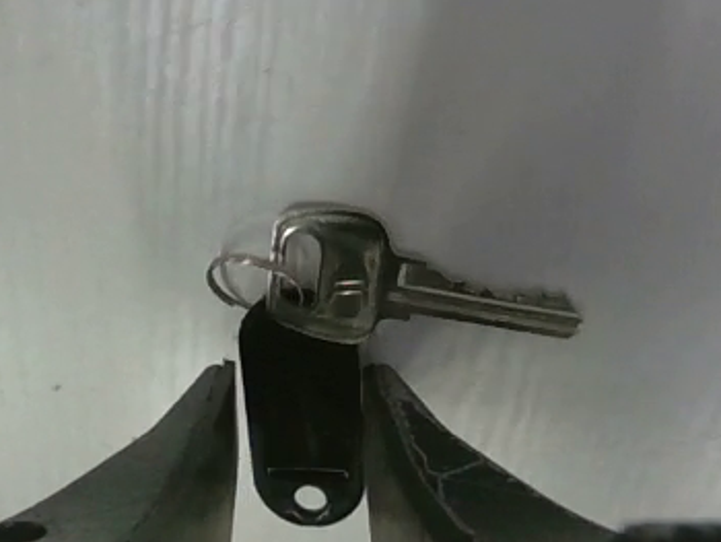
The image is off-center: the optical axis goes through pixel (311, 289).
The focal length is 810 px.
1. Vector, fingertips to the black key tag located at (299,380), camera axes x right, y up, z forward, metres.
(0.000, 0.001, -0.008)
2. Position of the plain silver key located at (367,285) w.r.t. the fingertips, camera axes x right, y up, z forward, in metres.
(0.011, 0.017, -0.017)
